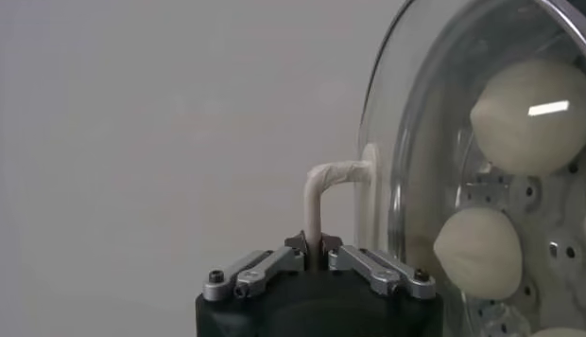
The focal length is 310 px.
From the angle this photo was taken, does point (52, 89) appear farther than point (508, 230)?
Yes

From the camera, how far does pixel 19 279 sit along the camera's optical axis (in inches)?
19.27

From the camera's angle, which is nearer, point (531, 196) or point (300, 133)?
point (531, 196)

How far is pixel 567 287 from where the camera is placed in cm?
19.3

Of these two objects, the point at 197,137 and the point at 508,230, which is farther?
the point at 197,137

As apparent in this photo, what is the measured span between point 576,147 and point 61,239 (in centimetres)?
63.9

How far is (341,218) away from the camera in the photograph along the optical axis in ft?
1.676

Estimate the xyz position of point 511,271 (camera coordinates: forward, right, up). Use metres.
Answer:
(0.219, 0.156, -0.073)

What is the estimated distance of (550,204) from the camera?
0.229 metres

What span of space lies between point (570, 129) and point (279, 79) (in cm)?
39.8

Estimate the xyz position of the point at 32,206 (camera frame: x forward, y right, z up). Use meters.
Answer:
(0.501, -0.424, -0.062)

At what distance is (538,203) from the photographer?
0.702 feet

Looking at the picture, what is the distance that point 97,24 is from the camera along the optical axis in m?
0.509

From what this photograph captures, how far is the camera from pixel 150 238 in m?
0.499

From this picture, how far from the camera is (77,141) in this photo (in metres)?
0.505

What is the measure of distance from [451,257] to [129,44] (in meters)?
0.550

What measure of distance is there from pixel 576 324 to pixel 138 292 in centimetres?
52.9

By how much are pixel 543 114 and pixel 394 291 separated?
14.9cm

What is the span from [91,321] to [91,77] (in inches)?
15.43

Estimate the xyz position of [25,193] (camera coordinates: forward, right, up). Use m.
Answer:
(0.503, -0.437, -0.041)

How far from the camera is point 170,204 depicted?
0.503 meters
